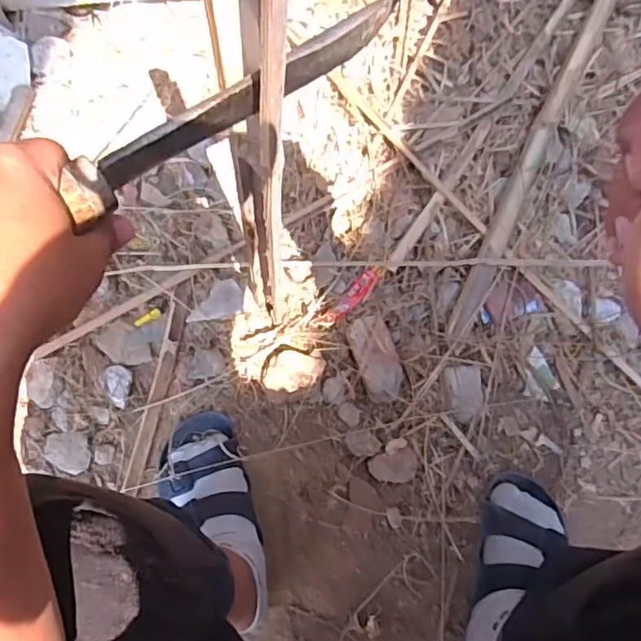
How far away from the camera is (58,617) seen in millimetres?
264

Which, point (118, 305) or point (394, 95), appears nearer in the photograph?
point (118, 305)

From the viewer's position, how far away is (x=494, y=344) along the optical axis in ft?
2.616

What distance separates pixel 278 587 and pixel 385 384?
0.294 m

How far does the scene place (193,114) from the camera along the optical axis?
32.3cm

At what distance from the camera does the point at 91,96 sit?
88.1 centimetres

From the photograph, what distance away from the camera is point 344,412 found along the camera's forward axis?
77.0cm

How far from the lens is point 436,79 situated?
0.906 m

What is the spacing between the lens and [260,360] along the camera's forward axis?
795 mm

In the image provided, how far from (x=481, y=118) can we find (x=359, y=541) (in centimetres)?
62.0

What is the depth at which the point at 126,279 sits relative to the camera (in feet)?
2.704

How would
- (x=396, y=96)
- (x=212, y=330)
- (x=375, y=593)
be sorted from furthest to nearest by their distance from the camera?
(x=396, y=96) → (x=212, y=330) → (x=375, y=593)

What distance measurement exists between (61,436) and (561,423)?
664mm

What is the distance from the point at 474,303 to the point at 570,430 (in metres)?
0.215

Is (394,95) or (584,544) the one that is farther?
(394,95)

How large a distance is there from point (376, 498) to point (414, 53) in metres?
0.651

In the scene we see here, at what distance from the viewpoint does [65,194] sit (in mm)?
289

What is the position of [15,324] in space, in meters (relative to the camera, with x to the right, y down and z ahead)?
(-0.126, 0.002, 0.237)

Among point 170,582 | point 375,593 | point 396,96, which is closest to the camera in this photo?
point 170,582

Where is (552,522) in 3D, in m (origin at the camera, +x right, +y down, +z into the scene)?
(0.291, 0.255, 0.726)

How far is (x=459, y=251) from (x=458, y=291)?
0.086m

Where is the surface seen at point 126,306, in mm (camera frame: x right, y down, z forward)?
(-269, -18, 803)

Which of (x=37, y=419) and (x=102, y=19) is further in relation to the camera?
(x=102, y=19)
